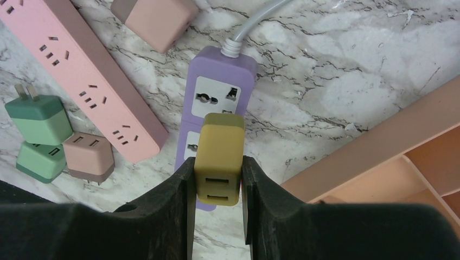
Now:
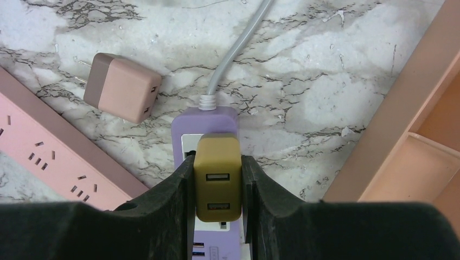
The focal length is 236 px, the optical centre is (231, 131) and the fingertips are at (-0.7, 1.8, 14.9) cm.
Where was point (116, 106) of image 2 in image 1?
[143, 28]
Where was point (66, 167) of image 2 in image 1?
[78, 71]
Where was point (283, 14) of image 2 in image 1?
out of view
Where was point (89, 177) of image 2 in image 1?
[100, 88]
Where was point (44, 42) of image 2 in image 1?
out of view
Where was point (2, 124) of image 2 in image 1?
[14, 2]
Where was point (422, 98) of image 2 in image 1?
[431, 132]
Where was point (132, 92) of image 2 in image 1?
[165, 21]
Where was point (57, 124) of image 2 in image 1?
[75, 22]
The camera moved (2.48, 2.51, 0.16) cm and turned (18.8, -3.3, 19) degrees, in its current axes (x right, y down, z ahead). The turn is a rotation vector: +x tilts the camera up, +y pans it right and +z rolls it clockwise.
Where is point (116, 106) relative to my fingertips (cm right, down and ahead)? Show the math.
In image 1: (143, 28)
Lens distortion: small
With the camera's turn undone = (143, 28) rotated by (-18.8, 3.3, -19) degrees = (149, 140)
Shift in y = 140 - 106 = 34 px
Pixels from centre = 140 - 131 = 9 px
Depth = (focal length * move down - pixels from centre * move ahead) / shift = (236 * 2.51 - 9 * 0.16) / 34 = (592.36 - 1.44) / 34 = 590.92 / 34 = 17.4 cm
Right of the camera = (x - centre x) * depth / focal length = (116 - 231) * 17.4 / 236 = -8.5 cm
Down from the camera = (y - centre y) * depth / focal length = (106 - 131) * 17.4 / 236 = -1.8 cm
From the fingertips = (right, down, depth) - fingertips = (-8.5, -1.8, 17.4) - (-0.7, 1.8, 14.9) = (-7.8, -3.6, 2.5) cm
Between the fingers? no
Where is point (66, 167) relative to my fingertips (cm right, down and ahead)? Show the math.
In image 1: (78, 71)
Lens distortion: small
With the camera's turn undone = (78, 71) rotated by (-18.8, 3.3, -19) degrees = (98, 198)
Shift in x = 98 - 66 = 32 px
Pixels from centre = 98 - 231 = -133 px
Depth = (focal length * move right - pixels from centre * move ahead) / shift = (236 * 2.48 - (-133) * 0.16) / 32 = (585.28 - (-21.28)) / 32 = 606.56 / 32 = 19.0 cm
Right of the camera ~ -13.5 cm
Down from the camera ~ 2.9 cm
From the fingertips = (right, down, depth) - fingertips = (-13.5, 2.9, 19.0) - (-0.7, 1.8, 14.9) = (-12.8, 1.1, 4.1) cm
Between the fingers? no
